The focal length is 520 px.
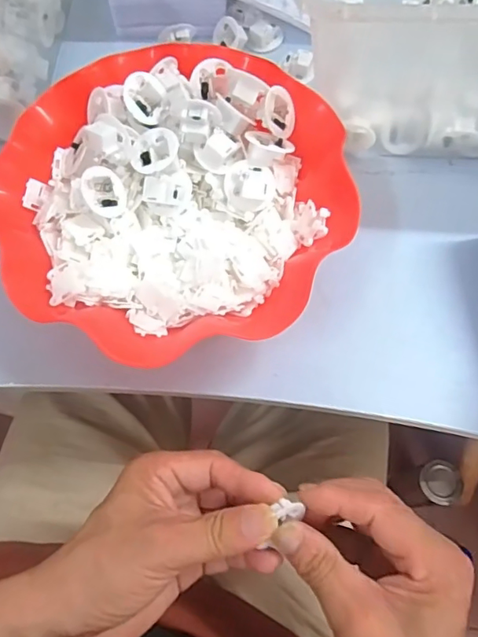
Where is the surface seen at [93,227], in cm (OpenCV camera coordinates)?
(-9.4, -5.8, 32.7)

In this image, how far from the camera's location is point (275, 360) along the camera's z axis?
346 millimetres

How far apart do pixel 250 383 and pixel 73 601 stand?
0.514 feet

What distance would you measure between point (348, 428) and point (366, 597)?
20.8 centimetres

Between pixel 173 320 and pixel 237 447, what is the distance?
0.204m

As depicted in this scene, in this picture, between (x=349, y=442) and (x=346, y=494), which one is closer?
(x=346, y=494)

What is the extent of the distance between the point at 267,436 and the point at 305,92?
0.974 feet

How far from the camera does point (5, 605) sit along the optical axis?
255 mm

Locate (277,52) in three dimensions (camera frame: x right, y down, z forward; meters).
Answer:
(0.033, -0.231, 0.442)

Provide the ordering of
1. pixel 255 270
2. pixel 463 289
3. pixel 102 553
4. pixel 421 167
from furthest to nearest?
pixel 421 167 > pixel 463 289 > pixel 255 270 > pixel 102 553

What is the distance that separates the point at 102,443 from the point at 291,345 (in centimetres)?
20.9

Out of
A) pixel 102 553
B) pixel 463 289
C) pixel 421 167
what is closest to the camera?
pixel 102 553

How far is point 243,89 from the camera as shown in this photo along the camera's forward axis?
0.323 meters

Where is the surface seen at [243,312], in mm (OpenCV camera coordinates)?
(2, -4, 317)

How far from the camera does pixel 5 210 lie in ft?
1.072

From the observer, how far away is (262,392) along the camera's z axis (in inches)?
13.26

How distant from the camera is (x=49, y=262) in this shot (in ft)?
1.044

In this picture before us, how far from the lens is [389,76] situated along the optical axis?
406mm

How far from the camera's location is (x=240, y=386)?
1.115 ft

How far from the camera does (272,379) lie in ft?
1.115

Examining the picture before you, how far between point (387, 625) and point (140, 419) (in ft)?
0.963

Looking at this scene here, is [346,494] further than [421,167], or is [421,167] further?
[421,167]

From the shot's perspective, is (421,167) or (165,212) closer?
(165,212)
